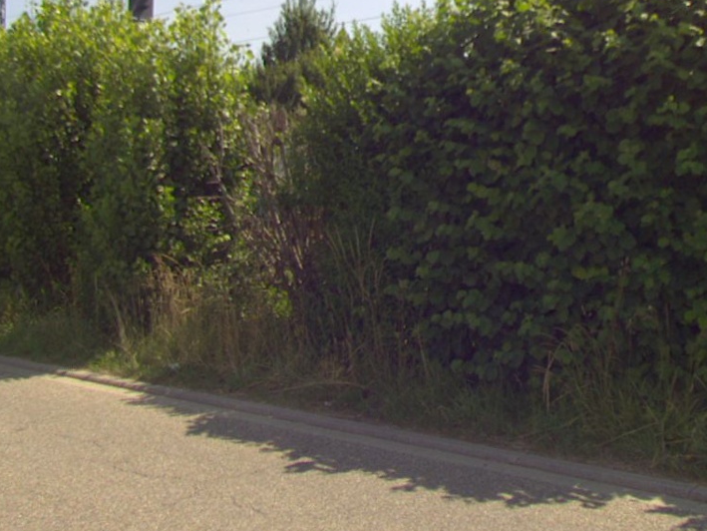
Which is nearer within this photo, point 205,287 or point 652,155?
point 652,155

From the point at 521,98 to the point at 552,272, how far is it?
1178mm

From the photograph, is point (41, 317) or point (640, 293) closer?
point (640, 293)

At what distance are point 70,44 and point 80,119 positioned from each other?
2.63 feet

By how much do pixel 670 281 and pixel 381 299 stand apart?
2.43 metres

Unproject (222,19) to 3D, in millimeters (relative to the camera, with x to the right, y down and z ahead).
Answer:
(-1311, -2401, 9853)

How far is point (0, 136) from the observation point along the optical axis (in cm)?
1089

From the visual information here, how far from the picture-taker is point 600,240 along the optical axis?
250 inches

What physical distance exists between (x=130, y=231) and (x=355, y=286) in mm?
2554

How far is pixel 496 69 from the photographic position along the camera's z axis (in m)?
7.29

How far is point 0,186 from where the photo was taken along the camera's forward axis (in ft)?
35.7

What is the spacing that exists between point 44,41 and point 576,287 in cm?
723

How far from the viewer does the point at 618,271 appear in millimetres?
6481

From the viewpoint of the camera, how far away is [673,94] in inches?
248

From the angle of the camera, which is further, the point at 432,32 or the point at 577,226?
the point at 432,32

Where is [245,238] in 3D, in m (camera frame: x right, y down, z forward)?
(-1.07, -0.27, 9.98)

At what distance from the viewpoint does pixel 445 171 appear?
747 centimetres

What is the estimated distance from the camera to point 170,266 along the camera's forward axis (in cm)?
939

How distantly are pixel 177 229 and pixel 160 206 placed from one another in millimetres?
263

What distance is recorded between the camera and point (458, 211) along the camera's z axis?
6967mm

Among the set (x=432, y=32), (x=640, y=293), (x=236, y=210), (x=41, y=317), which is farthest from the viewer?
(x=41, y=317)

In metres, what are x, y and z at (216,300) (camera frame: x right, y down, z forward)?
(-1.30, 0.32, 9.59)

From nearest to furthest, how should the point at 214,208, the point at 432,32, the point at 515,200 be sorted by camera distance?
the point at 515,200 → the point at 432,32 → the point at 214,208
